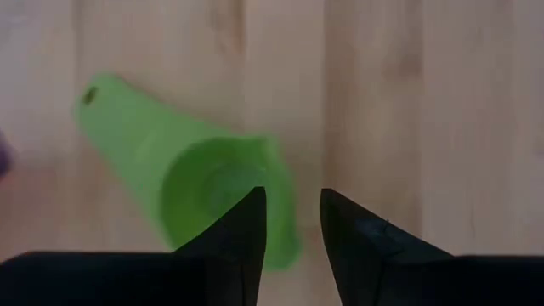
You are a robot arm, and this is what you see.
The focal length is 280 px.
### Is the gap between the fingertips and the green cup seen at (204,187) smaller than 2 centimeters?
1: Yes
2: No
2

